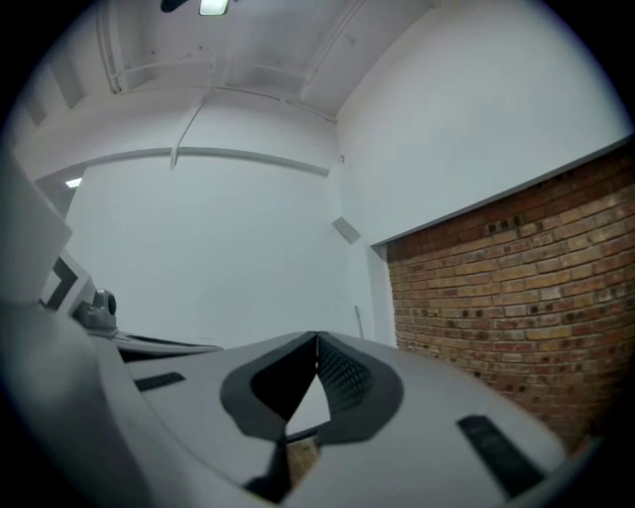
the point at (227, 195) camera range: 83.3 centimeters
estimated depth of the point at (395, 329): 96.8 centimeters
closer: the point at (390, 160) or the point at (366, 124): the point at (390, 160)
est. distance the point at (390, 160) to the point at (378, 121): 40.9 centimeters
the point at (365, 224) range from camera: 108.9 centimeters
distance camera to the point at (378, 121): 89.7 centimeters
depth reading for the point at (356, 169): 115.9 centimeters
